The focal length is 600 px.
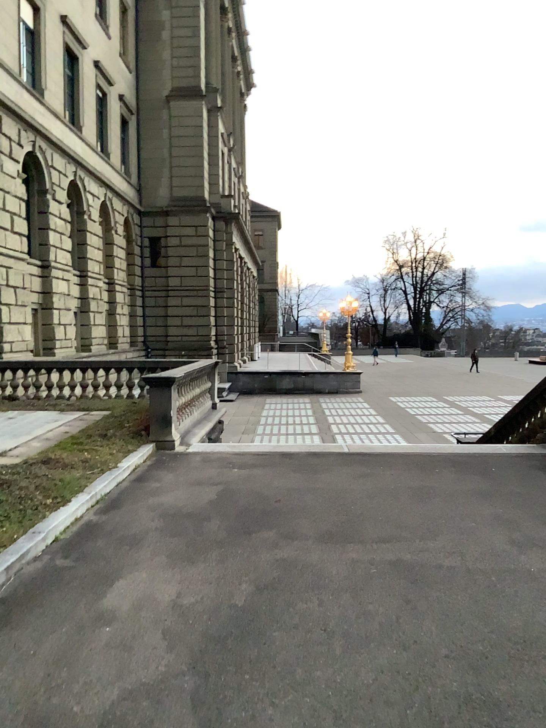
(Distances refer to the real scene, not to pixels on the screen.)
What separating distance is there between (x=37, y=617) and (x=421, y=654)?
2.15 metres

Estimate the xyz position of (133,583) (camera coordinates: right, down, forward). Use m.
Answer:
(-0.90, 1.49, 3.95)

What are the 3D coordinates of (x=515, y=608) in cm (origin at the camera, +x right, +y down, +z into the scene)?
(146, 152, 363)

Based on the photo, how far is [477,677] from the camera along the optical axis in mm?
2893

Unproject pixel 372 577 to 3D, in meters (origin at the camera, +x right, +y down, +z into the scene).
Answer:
(0.68, 1.49, 4.06)

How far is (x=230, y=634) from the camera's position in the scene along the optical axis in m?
3.28

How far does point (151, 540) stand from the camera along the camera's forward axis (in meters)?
4.73

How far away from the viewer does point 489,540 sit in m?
4.76

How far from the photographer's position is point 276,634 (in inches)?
129

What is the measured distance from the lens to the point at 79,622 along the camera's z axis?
3402 mm

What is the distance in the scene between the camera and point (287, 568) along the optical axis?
4199 mm

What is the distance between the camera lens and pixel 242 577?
4047 millimetres

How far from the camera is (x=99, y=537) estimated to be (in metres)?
4.79

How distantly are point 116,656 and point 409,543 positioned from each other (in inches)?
98.3
